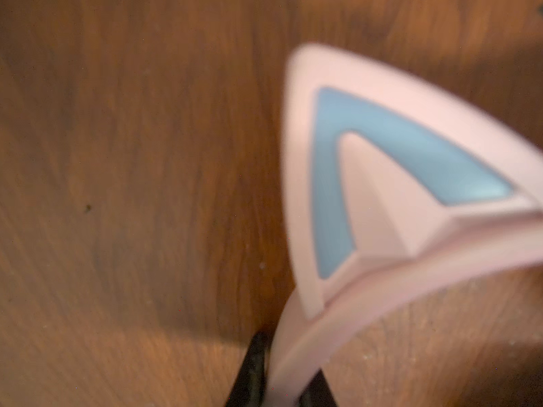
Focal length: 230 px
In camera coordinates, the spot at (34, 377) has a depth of 11 cm.
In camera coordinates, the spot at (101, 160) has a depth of 7 cm.
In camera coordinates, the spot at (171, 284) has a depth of 8 cm.
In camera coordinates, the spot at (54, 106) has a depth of 6 cm.
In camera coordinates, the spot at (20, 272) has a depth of 9 cm.
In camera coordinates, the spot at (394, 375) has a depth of 9 cm.
